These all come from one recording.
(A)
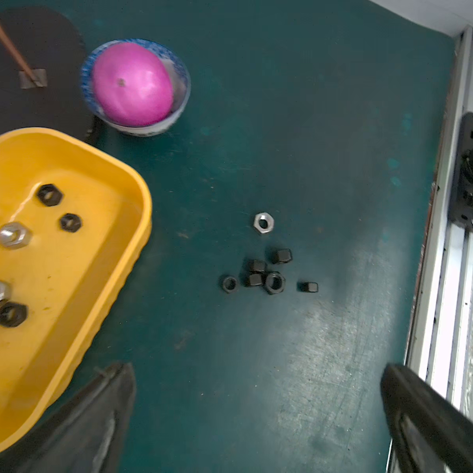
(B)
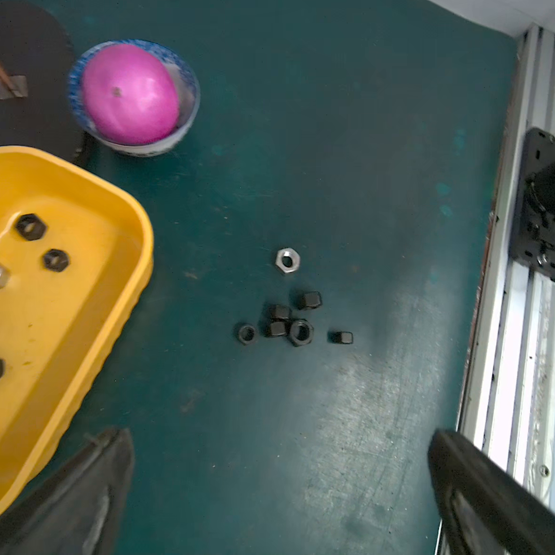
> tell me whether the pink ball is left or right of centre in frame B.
Left.
